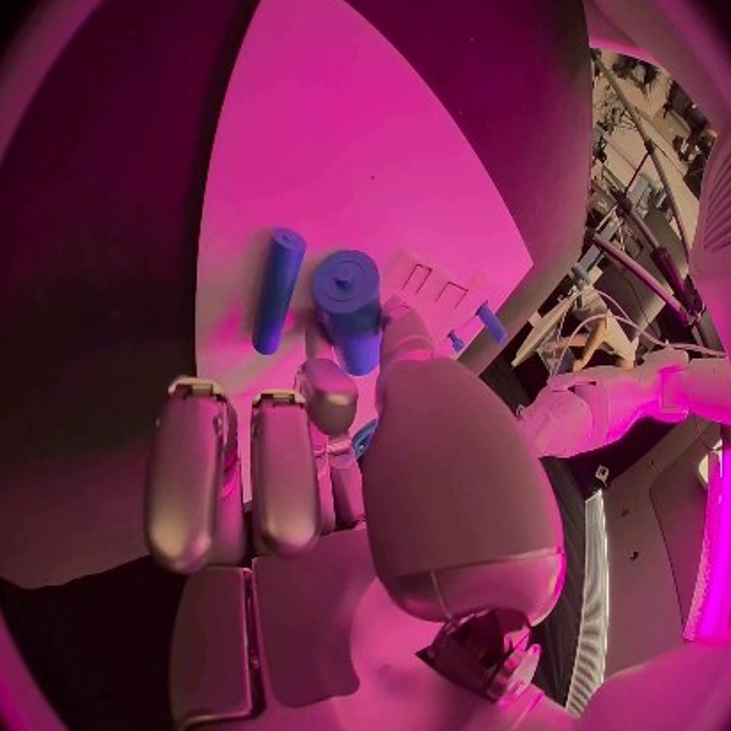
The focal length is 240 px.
* **depth reading for pixel (302,332):** 14.5 centimetres
* **depth reading for pixel (508,149):** 12.6 centimetres
* **depth reading for pixel (302,298):** 12.6 centimetres
* **depth reading for pixel (478,236):** 17.7 centimetres
* **depth reading for pixel (345,279):** 10.8 centimetres
* **depth reading for pixel (421,227):** 13.8 centimetres
* **pixel (426,263) camera depth:** 14.4 centimetres
